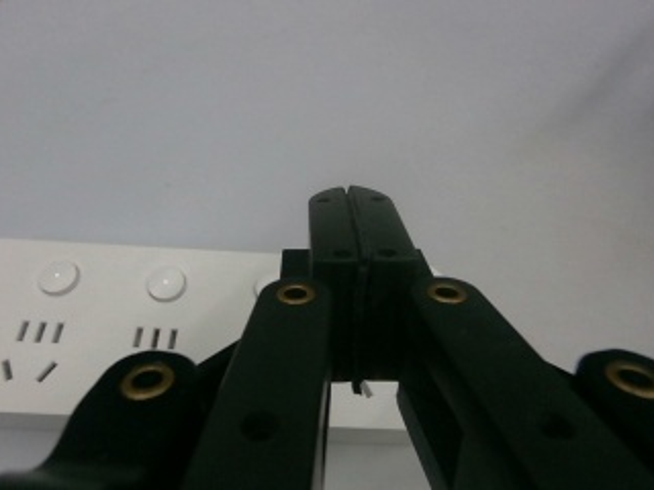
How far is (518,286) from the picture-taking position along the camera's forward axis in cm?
22.2

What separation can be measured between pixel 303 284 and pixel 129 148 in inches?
8.25

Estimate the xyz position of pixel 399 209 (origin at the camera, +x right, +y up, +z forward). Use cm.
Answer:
(3.9, 1.9, 24.0)

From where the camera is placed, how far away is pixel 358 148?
0.857ft

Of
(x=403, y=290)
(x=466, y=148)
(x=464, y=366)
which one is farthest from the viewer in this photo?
(x=466, y=148)

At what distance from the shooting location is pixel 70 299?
6.58 inches

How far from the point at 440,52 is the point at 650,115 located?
14.6 centimetres

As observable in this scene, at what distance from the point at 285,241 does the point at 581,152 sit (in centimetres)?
19.4

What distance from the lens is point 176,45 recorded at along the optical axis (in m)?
0.297

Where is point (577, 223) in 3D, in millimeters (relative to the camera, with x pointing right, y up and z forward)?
(137, 12, 246)

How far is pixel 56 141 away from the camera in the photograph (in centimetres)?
24.5

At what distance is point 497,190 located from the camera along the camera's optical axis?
254mm

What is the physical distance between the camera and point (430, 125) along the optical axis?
0.908ft

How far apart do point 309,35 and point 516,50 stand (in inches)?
5.98

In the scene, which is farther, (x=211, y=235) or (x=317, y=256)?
(x=211, y=235)

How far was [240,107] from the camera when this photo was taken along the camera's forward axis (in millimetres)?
271

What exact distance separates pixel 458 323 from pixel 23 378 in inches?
6.08

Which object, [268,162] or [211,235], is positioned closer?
[211,235]

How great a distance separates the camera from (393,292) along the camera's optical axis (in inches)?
3.27

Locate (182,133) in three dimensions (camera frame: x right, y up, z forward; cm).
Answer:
(-8.4, 6.5, 25.5)

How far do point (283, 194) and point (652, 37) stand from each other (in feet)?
1.080

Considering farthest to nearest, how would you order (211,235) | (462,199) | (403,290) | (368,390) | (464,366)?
(462,199)
(211,235)
(368,390)
(403,290)
(464,366)
